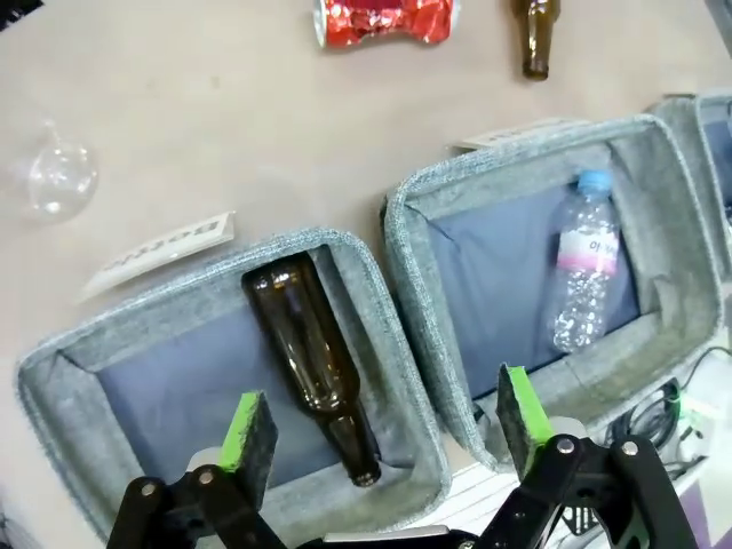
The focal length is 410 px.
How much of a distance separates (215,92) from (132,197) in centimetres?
11.5

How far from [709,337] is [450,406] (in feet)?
0.893

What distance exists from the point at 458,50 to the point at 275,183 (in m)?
0.221

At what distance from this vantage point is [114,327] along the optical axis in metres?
0.294

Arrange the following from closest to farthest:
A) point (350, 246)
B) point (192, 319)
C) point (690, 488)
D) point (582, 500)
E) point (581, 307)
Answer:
point (582, 500) → point (350, 246) → point (192, 319) → point (581, 307) → point (690, 488)

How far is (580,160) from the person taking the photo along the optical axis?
1.210 feet

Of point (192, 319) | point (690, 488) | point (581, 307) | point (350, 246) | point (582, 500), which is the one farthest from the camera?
point (690, 488)

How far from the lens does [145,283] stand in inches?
12.05

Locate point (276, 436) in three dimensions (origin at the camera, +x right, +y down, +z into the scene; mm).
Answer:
(-31, 54, 136)

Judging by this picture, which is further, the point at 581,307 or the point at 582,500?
the point at 581,307

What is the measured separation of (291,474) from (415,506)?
113mm

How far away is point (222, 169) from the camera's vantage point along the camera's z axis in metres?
0.320

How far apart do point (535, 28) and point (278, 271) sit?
0.342 m

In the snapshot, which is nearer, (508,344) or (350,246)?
(350,246)

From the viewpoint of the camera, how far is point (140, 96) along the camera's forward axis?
303mm

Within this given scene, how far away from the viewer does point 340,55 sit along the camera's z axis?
13.19 inches

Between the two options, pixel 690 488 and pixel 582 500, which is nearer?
pixel 582 500

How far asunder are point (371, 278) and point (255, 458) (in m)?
0.167

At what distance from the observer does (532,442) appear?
0.100 metres

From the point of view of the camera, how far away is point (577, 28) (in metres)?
0.384

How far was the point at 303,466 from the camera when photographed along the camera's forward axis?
33.3 centimetres

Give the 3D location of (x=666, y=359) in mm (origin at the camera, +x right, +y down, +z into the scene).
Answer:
(277, 73, 308)

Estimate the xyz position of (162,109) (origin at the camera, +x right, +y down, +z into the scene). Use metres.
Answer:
(-0.176, -0.148, 0.307)
